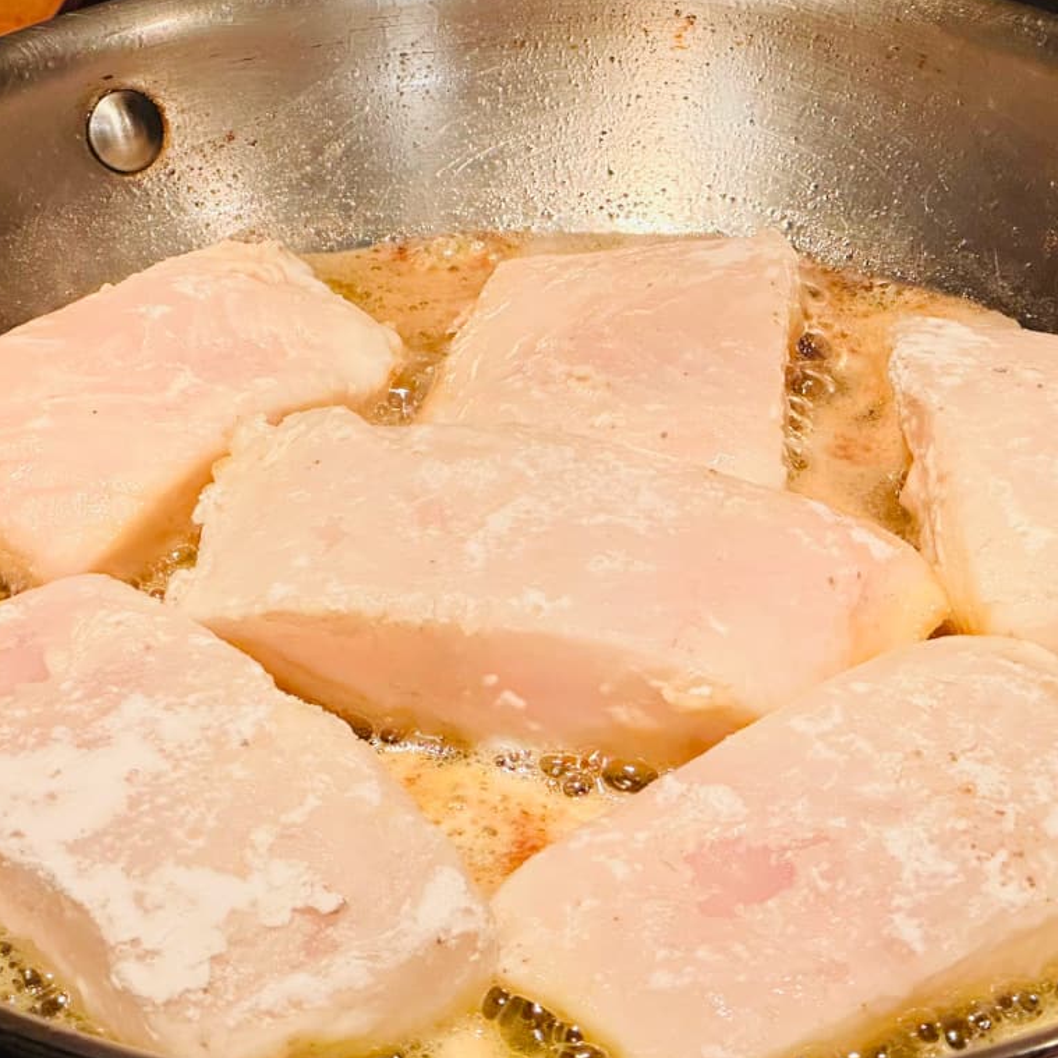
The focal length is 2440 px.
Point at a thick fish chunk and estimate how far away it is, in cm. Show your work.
Position in the image: (537, 583)
Endpoints: (202, 549), (931, 623)
Span in pixels = √((931 − 202)² + (623 − 549)²) = 733 px
True span ≈ 11.0 cm
Distance from the camera = focal length × true span ÷ span in pixels = 2440 × 11.0 ÷ 733 = 36.6 cm
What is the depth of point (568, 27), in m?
0.462
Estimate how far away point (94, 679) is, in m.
0.352
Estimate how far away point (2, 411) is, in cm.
39.9
